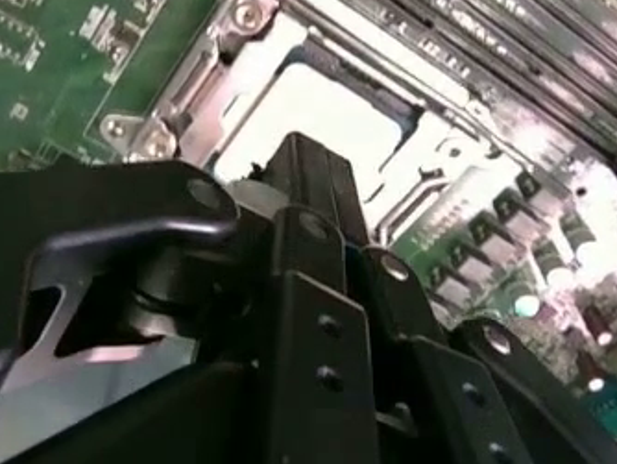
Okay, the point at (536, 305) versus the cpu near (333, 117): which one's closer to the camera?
The cpu near (333, 117).
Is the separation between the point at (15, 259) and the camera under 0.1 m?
Yes.
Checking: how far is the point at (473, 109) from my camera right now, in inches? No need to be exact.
Around 8 in.
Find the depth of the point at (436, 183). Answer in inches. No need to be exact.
Around 9 in.
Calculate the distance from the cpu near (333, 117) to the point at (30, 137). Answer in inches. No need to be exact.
Around 3 in.
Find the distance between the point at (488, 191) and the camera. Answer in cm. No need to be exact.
Around 23 cm.
